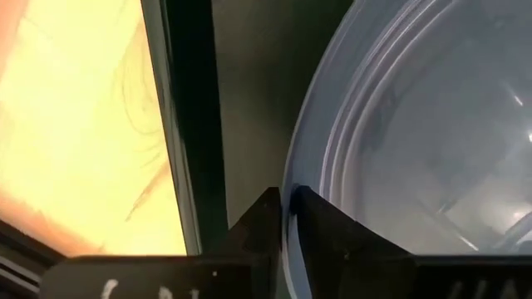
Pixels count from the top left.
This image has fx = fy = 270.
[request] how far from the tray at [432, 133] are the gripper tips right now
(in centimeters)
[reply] 7.9 cm
